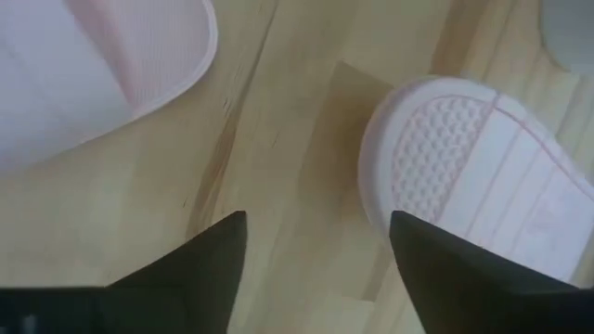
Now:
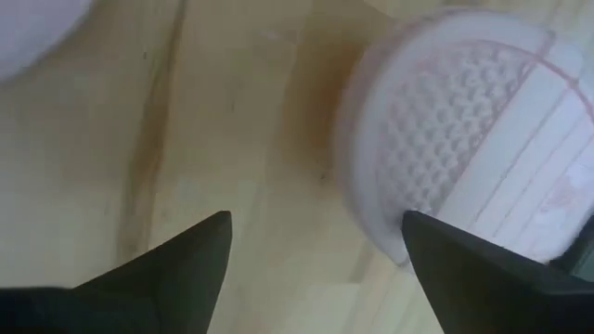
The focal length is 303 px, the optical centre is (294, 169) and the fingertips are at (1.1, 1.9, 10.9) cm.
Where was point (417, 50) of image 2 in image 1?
[412, 101]
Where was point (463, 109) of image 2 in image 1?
[448, 139]
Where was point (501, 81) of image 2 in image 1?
[471, 120]
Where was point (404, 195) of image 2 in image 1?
[413, 203]
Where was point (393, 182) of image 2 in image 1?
[405, 192]
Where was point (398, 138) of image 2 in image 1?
[406, 159]
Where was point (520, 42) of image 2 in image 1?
[478, 96]
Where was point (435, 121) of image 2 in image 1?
[430, 147]
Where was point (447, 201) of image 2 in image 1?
[445, 210]
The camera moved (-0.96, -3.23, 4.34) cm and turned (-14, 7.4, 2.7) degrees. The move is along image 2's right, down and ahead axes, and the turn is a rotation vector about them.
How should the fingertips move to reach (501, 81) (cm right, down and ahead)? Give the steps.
Match in image 1: (471, 120)
Lens distortion: small
Corrected for the turn = (471, 120) rotated by (14, -7.4, -2.7) degrees = (428, 38)
Disparity in x = 428 - 501 = -73 px
Pixels from centre = 428 - 294 = 134 px
Depth = (focal length * move right - pixels from centre * move ahead) / disparity = (303 * (-0.96) - 134 * 4.34) / (-73) = (-290.88 - 581.56) / (-73) = -872.44 / (-73) = 12.0 cm
Right of the camera ~ 8.3 cm
Down from the camera ~ -3.6 cm
Offset = (right, down, depth) - fingertips = (8.3, -3.6, 12.0) - (1.1, 1.9, 10.9) = (7.2, -5.5, 1.1) cm
Would the fingertips close on that exact spot? no
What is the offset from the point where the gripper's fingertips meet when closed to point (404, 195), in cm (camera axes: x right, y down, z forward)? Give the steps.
Match in image 1: (413, 203)
Lens distortion: small
Corrected for the turn = (413, 203) rotated by (14, -7.4, -2.7) degrees = (370, 124)
Disparity in y = 124 - 195 = -71 px
Pixels from centre = 124 - 169 = -45 px
Depth = (focal length * move down - pixels from centre * move ahead) / disparity = (303 * (-3.23) - (-45) * 4.34) / (-71) = (-978.69 - (-195.3)) / (-71) = -783.39 / (-71) = 11.0 cm
Right of the camera = (x - centre x) * depth / focal length = (404 - 294) * 11.0 / 303 = 4.0 cm
Down from the camera = (y - centre y) * depth / focal length = (195 - 169) * 11.0 / 303 = 0.9 cm
Offset = (right, down, depth) - fingertips = (4.0, 0.9, 11.0) - (1.1, 1.9, 10.9) = (2.9, -1.0, 0.1) cm
Would the fingertips close on that exact spot? maybe
